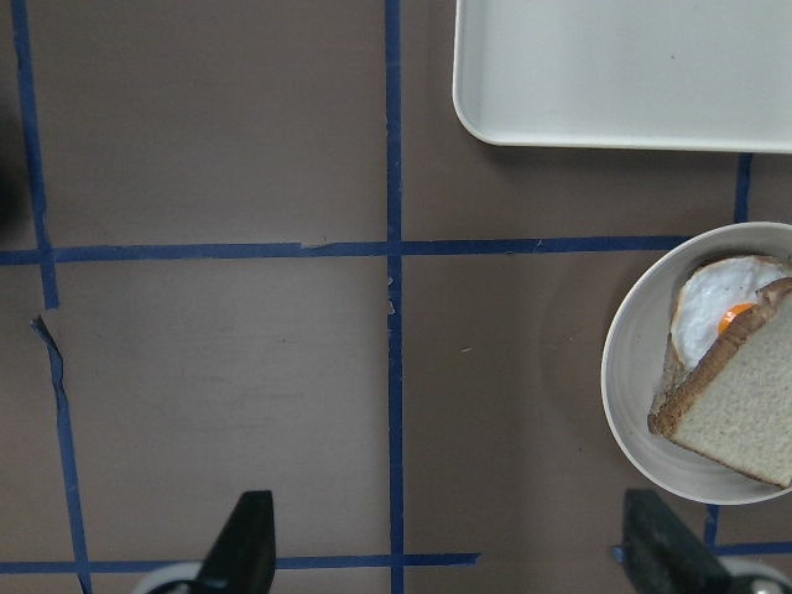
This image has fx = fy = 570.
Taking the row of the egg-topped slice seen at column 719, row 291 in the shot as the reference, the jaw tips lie below it.
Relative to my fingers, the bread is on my right.
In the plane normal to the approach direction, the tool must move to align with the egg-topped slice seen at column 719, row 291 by 8 inches to the right and 2 inches up.
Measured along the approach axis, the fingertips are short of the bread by 8 inches.
